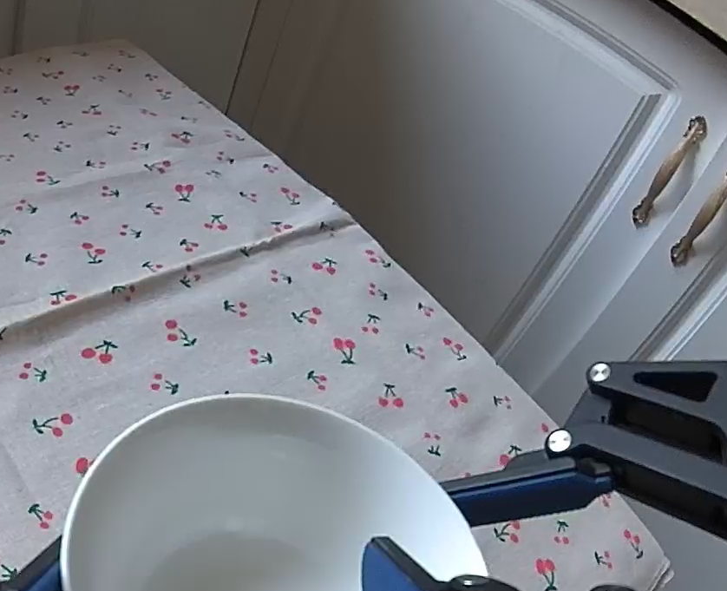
the bowl @ (263,551) depth (from camera) (cm): 17.0
the point at (713,457) range from camera (cm): 16.0
viewer distance to the point at (242,365) (cm): 31.3
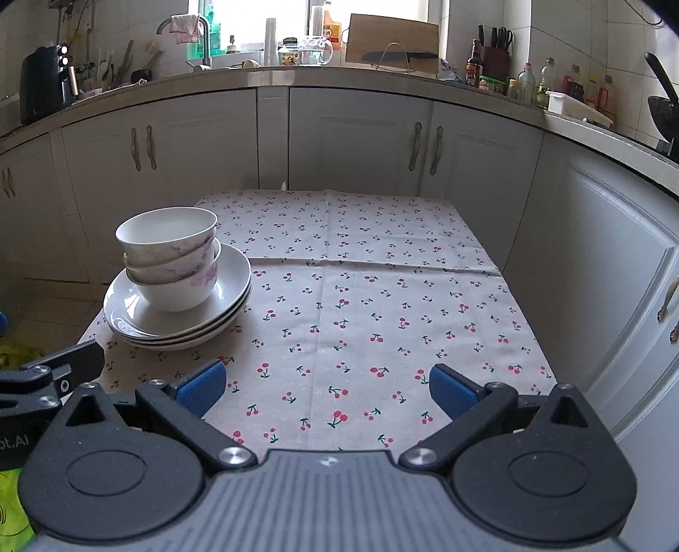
the cherry-print tablecloth @ (382,306) depth (from camera) (cm): 37.7
the point at (571,341) range from camera (cm): 63.7
viewer distance to the point at (111,205) (cm): 89.4
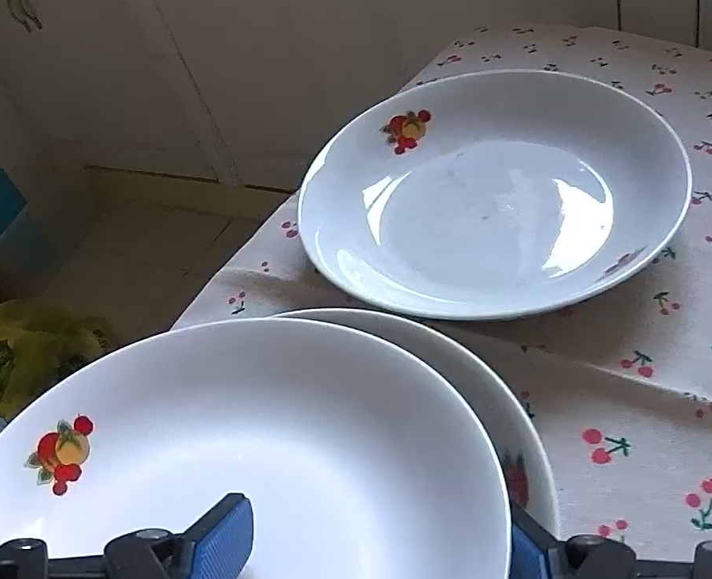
the top plate @ (272,464) depth (from camera) (cm): 18.0
the point at (489,95) range from camera (cm): 32.4
viewer distance to the fruit-printed plate @ (493,203) (cm): 29.5
